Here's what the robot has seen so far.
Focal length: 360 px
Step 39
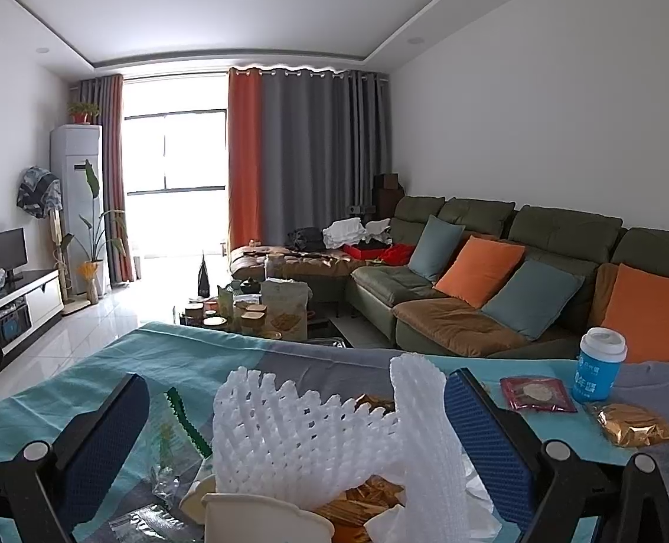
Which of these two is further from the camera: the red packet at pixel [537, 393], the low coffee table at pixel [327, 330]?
The low coffee table
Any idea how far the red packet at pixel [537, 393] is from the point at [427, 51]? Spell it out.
Three hundred twenty-three centimetres
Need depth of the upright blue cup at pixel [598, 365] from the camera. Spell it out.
Thirty centimetres
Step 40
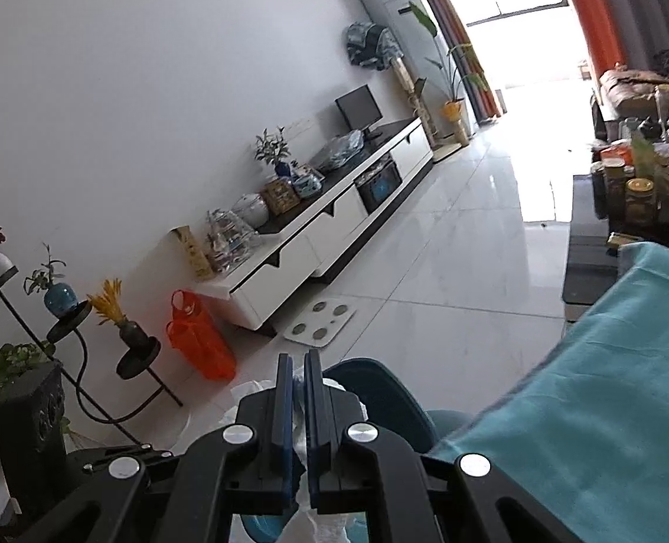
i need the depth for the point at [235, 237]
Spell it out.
One hundred sixty-nine centimetres
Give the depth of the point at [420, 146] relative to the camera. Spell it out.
Two hundred fifty-two centimetres
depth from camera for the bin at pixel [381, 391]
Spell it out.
Thirty-seven centimetres
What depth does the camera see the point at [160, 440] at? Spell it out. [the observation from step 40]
One hundred thirty-four centimetres
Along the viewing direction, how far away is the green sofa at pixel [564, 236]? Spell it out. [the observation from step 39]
One hundred forty-two centimetres
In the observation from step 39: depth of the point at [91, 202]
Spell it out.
Two hundred seventy-one centimetres
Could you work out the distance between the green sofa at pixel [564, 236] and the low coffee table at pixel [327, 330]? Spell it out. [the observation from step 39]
One hundred fifteen centimetres
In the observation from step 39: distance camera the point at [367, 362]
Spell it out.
Forty centimetres
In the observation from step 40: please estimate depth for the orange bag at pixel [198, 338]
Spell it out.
One hundred forty-six centimetres
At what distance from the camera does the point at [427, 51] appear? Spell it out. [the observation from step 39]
Two hundred seventy-three centimetres
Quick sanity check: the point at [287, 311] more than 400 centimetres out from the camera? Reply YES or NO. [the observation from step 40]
NO
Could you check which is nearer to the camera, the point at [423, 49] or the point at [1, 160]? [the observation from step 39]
The point at [1, 160]
